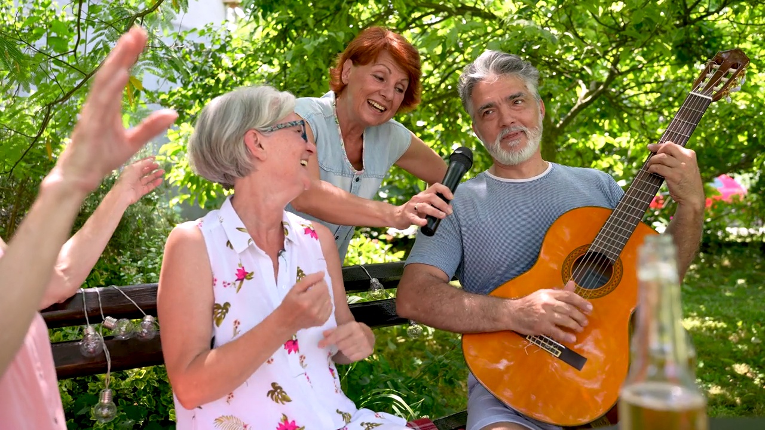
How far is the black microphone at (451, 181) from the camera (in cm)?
244.1
